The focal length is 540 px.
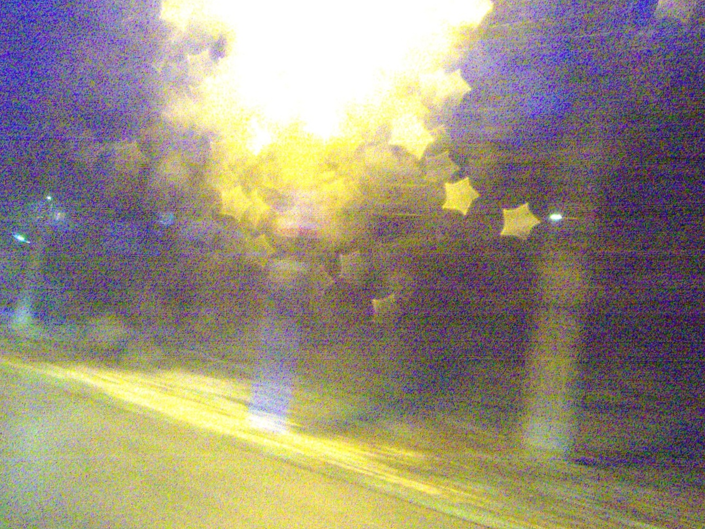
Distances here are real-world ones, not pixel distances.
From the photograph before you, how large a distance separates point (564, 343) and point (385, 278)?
8174 mm

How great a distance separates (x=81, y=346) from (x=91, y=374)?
5627mm

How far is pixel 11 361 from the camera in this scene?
8.02m

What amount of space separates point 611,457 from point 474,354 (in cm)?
345

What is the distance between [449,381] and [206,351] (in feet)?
21.4

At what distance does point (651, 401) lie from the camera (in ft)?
28.2

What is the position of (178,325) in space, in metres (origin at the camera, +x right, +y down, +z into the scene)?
(-5.94, 1.98, 18.01)

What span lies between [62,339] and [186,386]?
263 inches

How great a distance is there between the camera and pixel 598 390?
903 centimetres

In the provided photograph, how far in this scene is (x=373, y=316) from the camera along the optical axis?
13.0 metres

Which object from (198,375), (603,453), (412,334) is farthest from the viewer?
(412,334)

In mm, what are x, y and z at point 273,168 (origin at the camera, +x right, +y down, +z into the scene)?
(-839, -969, 5734)

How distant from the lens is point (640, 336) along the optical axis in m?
9.93

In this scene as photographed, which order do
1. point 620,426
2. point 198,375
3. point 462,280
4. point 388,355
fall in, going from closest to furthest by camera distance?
point 620,426, point 198,375, point 388,355, point 462,280

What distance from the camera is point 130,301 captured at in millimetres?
28813

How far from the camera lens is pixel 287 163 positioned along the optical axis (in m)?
5.76

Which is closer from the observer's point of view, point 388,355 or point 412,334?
point 388,355

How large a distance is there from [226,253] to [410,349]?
22621 millimetres

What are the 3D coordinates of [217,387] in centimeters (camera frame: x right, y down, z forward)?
(-214, 187, 836)

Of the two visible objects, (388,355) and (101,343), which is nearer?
(388,355)

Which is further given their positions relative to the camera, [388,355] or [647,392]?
[388,355]

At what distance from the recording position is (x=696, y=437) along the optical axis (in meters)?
7.88

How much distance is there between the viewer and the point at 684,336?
9724 mm
